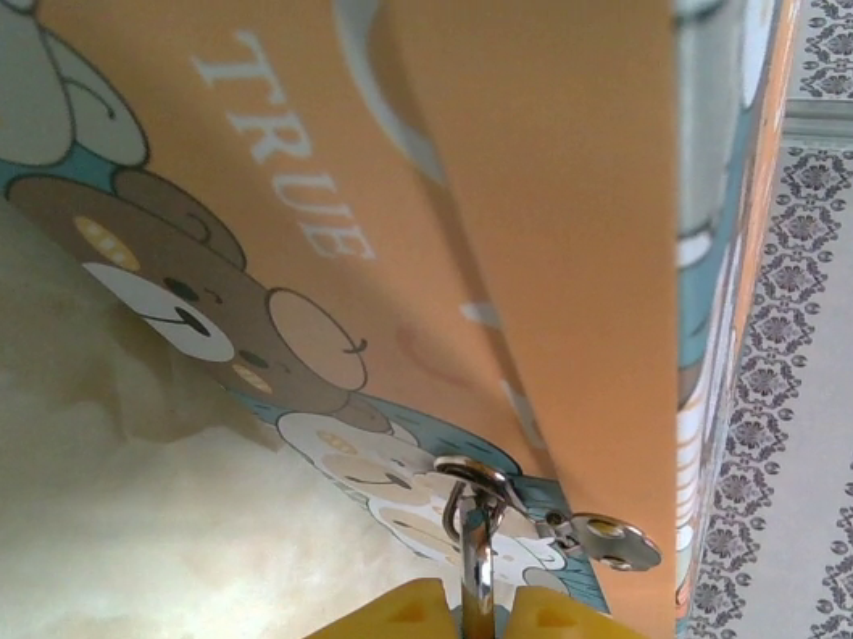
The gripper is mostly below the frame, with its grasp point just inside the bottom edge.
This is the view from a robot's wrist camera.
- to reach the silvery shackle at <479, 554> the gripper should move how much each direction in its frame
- right 0 mm, then up 15 mm, then back 2 mm
